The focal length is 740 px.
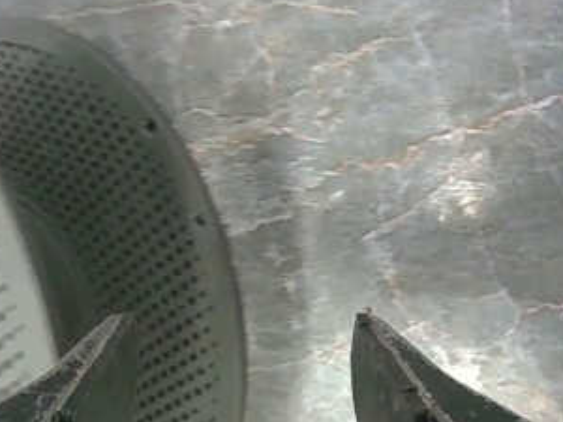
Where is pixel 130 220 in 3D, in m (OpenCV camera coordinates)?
(-0.044, 0.003, 0.210)

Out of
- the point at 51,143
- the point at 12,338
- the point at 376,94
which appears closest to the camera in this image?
the point at 12,338

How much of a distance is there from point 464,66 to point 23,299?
4.16 inches

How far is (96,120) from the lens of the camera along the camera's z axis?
8.42 inches

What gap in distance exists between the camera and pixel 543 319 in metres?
0.159

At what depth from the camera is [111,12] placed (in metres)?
0.212

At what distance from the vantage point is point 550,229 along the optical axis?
0.513 feet

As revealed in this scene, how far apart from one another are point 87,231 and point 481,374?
4.73 inches

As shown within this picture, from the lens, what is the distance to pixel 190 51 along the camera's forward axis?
0.199 m

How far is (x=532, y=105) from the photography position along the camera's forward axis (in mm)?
155

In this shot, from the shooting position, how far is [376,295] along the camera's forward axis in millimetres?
179

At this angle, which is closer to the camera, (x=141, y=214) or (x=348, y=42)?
(x=348, y=42)

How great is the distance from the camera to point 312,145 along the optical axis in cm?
18.3

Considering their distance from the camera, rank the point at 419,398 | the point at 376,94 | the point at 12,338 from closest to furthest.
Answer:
the point at 419,398
the point at 12,338
the point at 376,94

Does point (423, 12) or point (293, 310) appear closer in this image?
point (423, 12)

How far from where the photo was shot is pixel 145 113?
0.205 meters

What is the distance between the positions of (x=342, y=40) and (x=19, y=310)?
95 mm

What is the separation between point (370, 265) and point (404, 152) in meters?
0.028

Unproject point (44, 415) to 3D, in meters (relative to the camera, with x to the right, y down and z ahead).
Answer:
(-0.030, 0.026, 0.091)

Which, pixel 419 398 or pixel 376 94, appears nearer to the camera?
pixel 419 398

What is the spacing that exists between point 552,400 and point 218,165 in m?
0.101

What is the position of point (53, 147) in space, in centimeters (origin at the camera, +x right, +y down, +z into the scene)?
(-7.0, -1.9, 22.3)

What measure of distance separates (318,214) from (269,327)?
35mm
